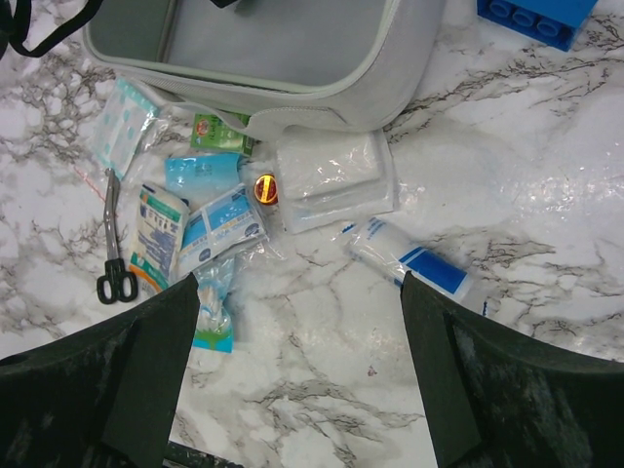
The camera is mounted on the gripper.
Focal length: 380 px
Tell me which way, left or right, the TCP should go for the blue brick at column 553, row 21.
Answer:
Hmm, right.
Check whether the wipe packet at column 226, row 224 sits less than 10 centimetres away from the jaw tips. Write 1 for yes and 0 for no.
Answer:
0
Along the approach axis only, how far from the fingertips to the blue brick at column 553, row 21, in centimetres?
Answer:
Around 15.6 centimetres forward.
